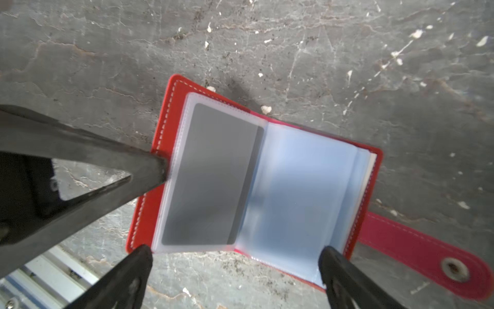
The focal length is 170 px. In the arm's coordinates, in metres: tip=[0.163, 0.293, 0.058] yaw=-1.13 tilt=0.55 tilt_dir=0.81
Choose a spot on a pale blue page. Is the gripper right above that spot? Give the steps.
Pale blue page: pixel (306, 163)
Spot straight below the gripper: (246, 226)
Gap right in the picture ≈ 0.044 m
Gap up in the picture ≈ 0.044 m
Picture right, in the arm's axes = (cos(yaw), sin(yaw)) = (cos(-1.13), sin(-1.13)) = (0.427, -0.904)
Picture up, in the arm's axes = (-sin(yaw), cos(yaw)) = (0.904, 0.427)
Move = gap right × picture right + gap up × picture up = 0.044 × (0.427, -0.904) + 0.044 × (0.904, 0.427) = (0.059, -0.021) m
Target = tip + move = (0.163, 0.293) + (0.059, -0.021) = (0.222, 0.272) m
Distance to move = √(0.059² + (-0.021)²) = 0.063 m
Lined up (within 0.02 m)? 0.063 ≥ 0.02, so no
